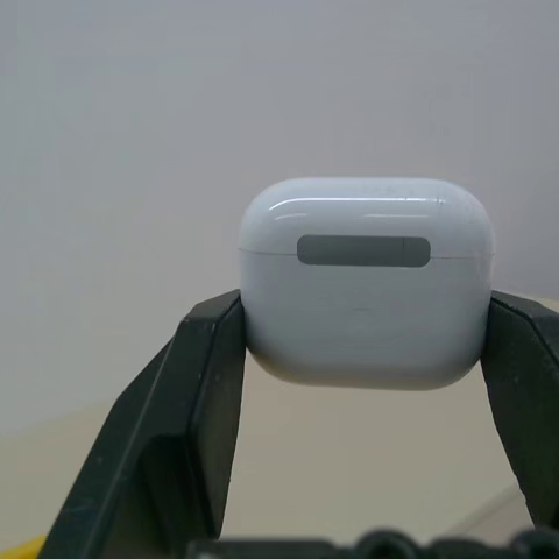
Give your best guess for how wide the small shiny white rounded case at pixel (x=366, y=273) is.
4.7 cm.
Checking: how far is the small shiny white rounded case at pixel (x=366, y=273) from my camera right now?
8.5 cm.
